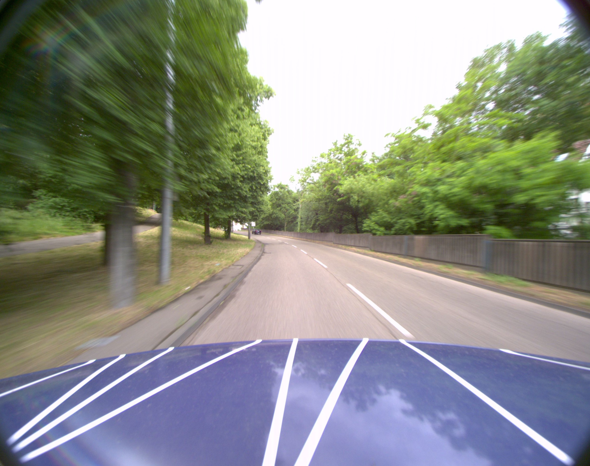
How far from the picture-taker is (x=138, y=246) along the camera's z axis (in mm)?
13033

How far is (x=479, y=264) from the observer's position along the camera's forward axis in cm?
609

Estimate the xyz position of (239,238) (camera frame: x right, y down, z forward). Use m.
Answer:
(-8.64, 0.51, 31.78)

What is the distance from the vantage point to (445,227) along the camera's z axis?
828cm

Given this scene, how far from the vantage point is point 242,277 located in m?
7.62

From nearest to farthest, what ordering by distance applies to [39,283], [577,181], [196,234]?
[39,283] → [577,181] → [196,234]

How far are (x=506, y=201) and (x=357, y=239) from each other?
8.82 meters

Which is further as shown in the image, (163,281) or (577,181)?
(577,181)

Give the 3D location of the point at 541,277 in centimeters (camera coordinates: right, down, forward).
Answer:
(544, 94, 460)

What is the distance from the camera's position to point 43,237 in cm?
1290

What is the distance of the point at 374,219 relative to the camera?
15.9 m

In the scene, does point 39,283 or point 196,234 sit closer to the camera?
point 39,283

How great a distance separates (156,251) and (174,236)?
17.0m

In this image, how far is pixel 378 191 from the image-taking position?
15.7 metres

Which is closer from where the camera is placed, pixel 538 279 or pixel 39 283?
pixel 538 279

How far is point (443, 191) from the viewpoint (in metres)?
8.69

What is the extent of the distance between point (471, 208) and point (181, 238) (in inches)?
862

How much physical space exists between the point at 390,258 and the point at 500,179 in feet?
18.7

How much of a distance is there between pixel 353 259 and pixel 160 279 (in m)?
9.84

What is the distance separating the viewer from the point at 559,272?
14.0 feet

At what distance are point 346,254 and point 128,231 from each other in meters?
13.0

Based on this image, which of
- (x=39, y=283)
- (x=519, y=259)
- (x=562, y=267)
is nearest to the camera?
(x=562, y=267)

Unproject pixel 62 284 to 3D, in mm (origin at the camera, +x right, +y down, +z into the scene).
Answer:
(-6147, 1296, 5440)
